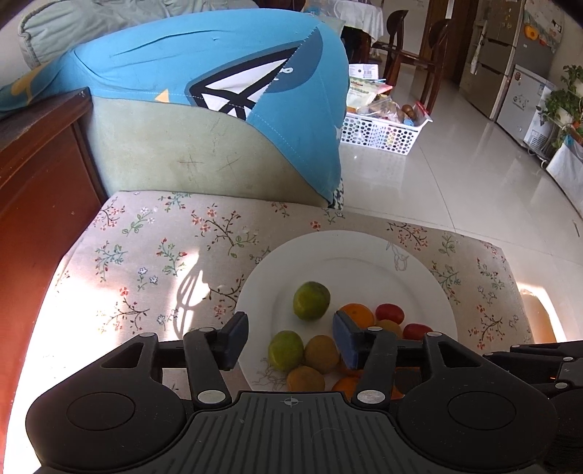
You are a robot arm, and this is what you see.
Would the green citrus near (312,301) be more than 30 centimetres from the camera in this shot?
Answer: no
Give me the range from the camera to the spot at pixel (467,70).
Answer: 224.2 centimetres
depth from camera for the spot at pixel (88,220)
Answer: 28.7 centimetres
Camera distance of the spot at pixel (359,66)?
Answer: 108.3 centimetres
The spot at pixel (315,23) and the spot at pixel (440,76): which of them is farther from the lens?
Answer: the spot at pixel (440,76)
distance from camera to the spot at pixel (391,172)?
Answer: 104.4 centimetres
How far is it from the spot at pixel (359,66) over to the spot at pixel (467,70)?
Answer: 251.4 centimetres
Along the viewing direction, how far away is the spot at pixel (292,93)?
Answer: 22.2 centimetres
